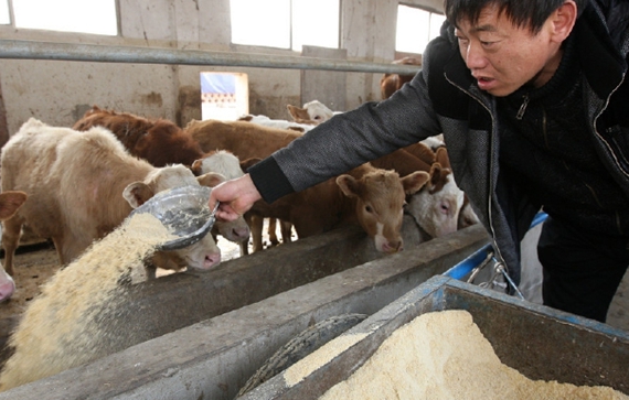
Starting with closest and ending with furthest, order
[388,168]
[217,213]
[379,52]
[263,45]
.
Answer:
[217,213], [388,168], [263,45], [379,52]

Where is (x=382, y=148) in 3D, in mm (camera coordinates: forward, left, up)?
(1823, -275, 215)

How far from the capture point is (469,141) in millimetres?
1652

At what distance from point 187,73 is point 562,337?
851cm

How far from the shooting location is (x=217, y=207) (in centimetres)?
191

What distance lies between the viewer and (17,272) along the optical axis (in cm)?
430

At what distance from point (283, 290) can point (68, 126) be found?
630 cm

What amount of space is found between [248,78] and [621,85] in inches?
373

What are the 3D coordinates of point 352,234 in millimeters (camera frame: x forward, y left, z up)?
(3460, -287, -260)

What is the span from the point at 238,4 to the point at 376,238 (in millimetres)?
8063

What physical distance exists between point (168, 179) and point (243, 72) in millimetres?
7798

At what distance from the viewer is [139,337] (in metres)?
2.18

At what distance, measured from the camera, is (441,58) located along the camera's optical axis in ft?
5.27

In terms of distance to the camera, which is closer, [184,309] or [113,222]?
[184,309]

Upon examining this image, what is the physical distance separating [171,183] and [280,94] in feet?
27.9

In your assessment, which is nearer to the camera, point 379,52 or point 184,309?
point 184,309

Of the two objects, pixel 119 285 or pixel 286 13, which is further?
pixel 286 13

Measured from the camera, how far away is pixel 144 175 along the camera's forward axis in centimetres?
305

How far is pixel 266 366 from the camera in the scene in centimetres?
128

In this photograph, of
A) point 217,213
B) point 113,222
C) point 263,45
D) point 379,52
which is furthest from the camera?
point 379,52

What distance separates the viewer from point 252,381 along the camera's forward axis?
125 cm

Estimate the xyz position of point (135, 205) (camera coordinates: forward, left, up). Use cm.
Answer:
(258, 108, -3)

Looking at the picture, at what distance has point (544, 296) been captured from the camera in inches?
90.1
